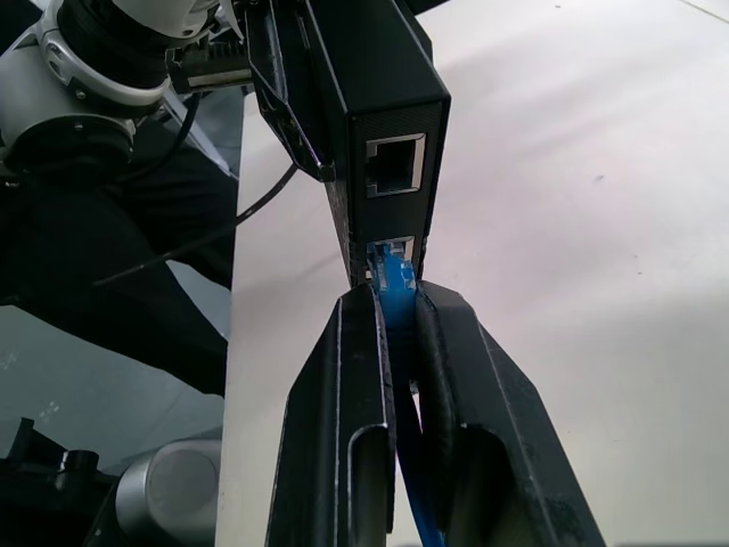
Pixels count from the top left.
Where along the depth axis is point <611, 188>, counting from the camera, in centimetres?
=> 25.6 centimetres from the camera.
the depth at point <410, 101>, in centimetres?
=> Its depth is about 7.5 centimetres.
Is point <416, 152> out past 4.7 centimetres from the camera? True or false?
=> True
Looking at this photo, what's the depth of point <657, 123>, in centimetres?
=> Depth: 27.1 centimetres.
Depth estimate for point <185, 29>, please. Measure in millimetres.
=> It's 200 millimetres away.
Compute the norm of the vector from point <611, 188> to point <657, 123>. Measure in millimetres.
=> That's roughly 59 millimetres.
